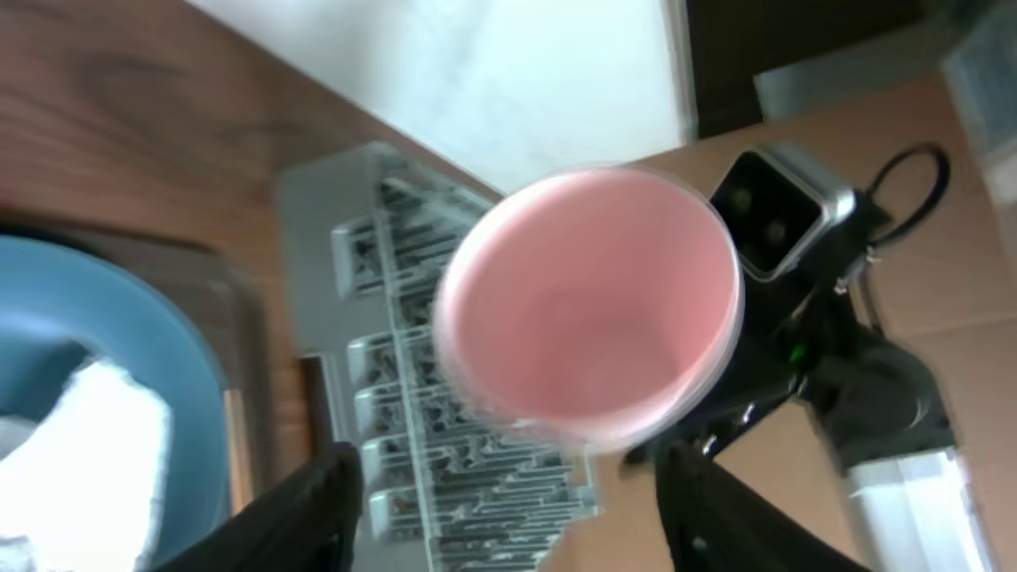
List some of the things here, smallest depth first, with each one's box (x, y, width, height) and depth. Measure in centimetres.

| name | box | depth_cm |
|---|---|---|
| white cloth | [0, 361, 172, 211] | 24.4 |
| blue bowl | [0, 235, 229, 331] | 25.7 |
| dark gray tray | [0, 213, 275, 299] | 37.6 |

